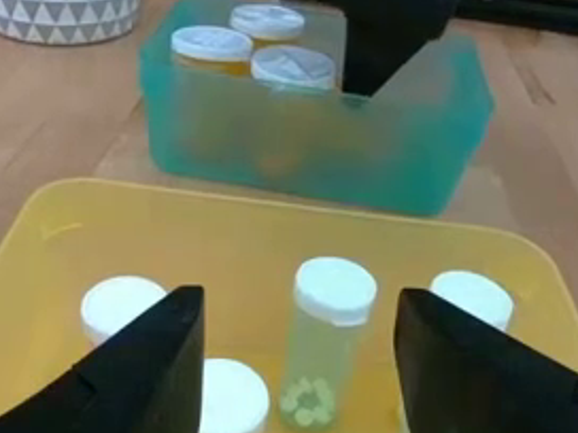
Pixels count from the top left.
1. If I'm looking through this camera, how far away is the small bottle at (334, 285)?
22.6 cm from the camera.
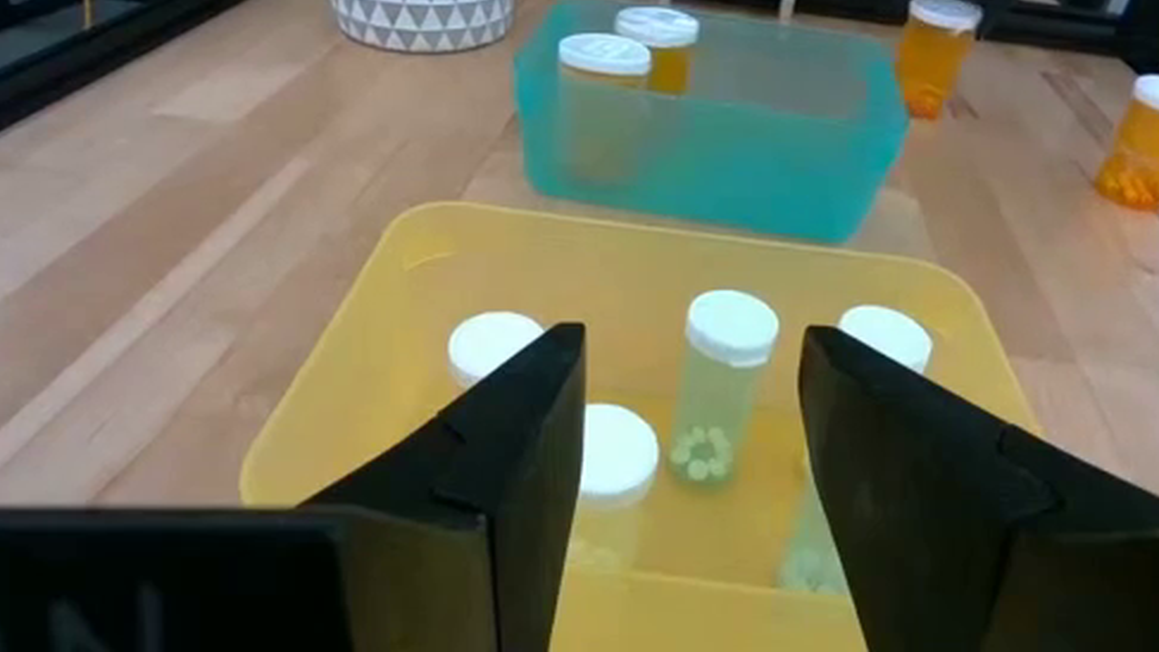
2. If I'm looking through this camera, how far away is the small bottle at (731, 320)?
22.7 cm from the camera.
